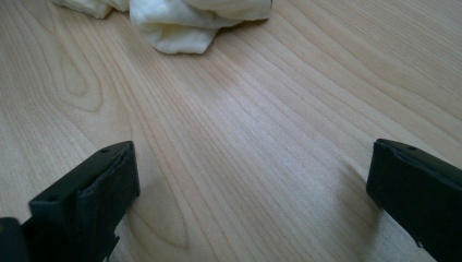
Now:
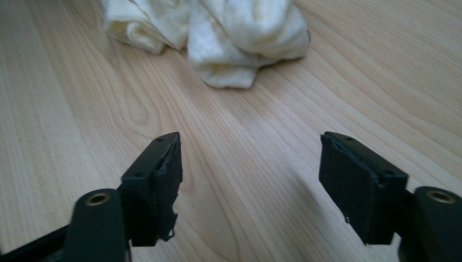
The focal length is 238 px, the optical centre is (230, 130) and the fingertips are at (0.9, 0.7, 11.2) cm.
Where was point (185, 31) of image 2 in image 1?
out of view
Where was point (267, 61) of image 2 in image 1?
[224, 22]
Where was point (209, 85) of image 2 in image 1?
[160, 51]
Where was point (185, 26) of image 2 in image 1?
out of view
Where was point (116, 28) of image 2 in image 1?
out of view
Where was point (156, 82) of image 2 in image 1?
[99, 49]
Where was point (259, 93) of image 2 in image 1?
[217, 59]
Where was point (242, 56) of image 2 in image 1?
[193, 14]
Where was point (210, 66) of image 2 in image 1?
[158, 28]
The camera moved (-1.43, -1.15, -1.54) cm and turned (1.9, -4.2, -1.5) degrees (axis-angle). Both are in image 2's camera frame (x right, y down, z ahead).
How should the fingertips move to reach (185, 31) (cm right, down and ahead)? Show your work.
Same point in image 1: out of view, so can't triangulate
Depth by eye ≈ 15.6 cm
Right of the camera = (x − centre x) × depth ÷ focal length = (185 − 230) × 15.6 ÷ 238 = -2.9 cm
Down from the camera = (y − centre y) × depth ÷ focal length = (31 − 130) × 15.6 ÷ 238 = -6.5 cm
From the fingertips = (right, down, depth) − fingertips = (-2.9, -6.5, 15.6) − (0.9, 0.7, 11.2) = (-3.8, -7.2, 4.4) cm
Between the fingers? no
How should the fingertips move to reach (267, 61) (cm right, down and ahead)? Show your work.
Same point in image 1: (224, 22)
Lens distortion: small
Corrected for the turn = (224, 22) rotated by (-1.9, 4.2, 1.5) degrees = (244, 31)
Parallax in y = 31 − 61 = -30 px
Pixels from centre = 31 − 130 = -99 px
Depth = (focal length × move down − pixels from centre × move ahead) ÷ parallax = (238 × (-1.15) − (-99) × (-1.54)) ÷ (-30) = (-273.7 − 152.46) ÷ (-30) = -426.16 ÷ (-30) = 14.2 cm
Right of the camera = (x − centre x) × depth ÷ focal length = (267 − 230) × 14.2 ÷ 238 = 2.2 cm
Down from the camera = (y − centre y) × depth ÷ focal length = (61 − 130) × 14.2 ÷ 238 = -4.1 cm
From the fingertips = (right, down, depth) − fingertips = (2.2, -4.1, 14.2) − (0.9, 0.7, 11.2) = (1.3, -4.8, 3.0) cm
Between the fingers? no
